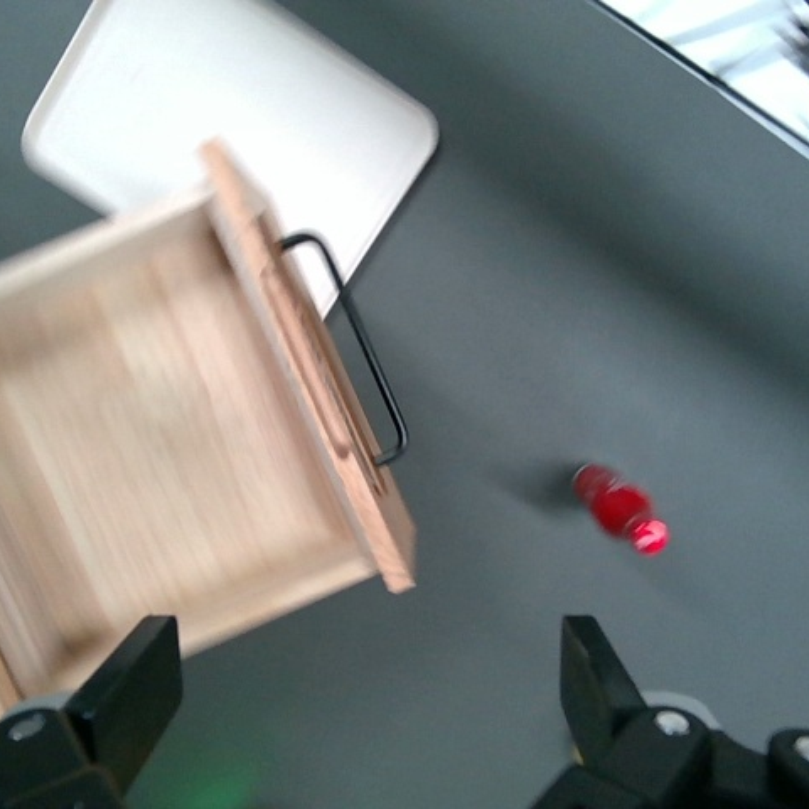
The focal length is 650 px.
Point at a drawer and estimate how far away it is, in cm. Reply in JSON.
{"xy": [123, 412], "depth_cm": 50.6}
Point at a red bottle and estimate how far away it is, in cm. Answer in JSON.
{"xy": [619, 504], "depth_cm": 57.0}
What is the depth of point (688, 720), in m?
0.094
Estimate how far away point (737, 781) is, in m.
0.090
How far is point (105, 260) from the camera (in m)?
0.460
